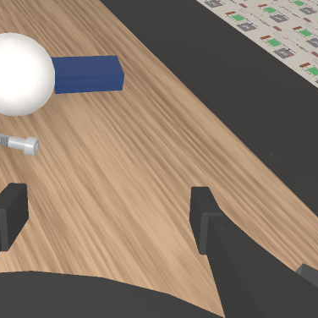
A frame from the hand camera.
Input: Relative to the gripper, how far over to the left or right is the block at <87, 73>? Use a full sentence.
Output: The left/right displacement of the block at <87, 73> relative to the tool tip is 1.1 inches to the left.
Input: how far sideways is the bolt at <14, 142> from the tool tip
Use a full sentence.
Output: Compared with the fingertips, the bolt at <14, 142> sits off to the side by 2.7 inches to the left.
Input: How far left or right of the fingertips is the ball at <12, 74>? Use a full sentence.
Output: The left/right gap between the gripper fingers and the ball at <12, 74> measures 2.7 inches to the left.
